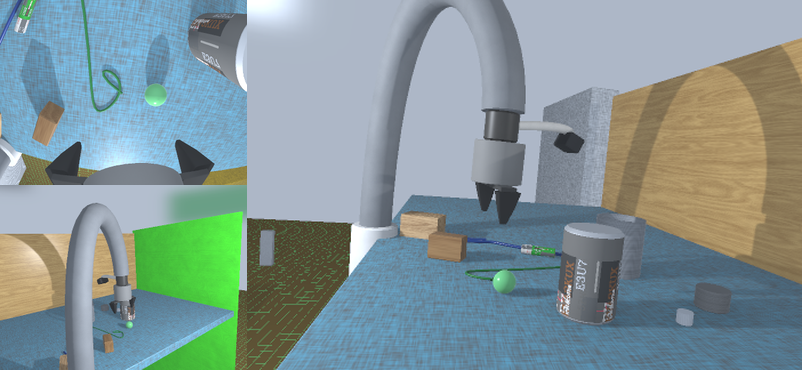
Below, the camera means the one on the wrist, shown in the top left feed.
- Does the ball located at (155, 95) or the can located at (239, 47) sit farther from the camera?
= ball
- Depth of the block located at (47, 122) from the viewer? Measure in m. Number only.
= 0.20
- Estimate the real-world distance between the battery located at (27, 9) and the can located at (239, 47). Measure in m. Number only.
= 0.24
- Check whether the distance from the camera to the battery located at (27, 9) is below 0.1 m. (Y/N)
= N
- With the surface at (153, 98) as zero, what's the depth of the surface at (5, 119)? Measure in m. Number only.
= 0.05
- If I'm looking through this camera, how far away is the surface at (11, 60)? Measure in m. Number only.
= 0.20
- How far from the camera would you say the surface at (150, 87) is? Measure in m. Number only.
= 0.21
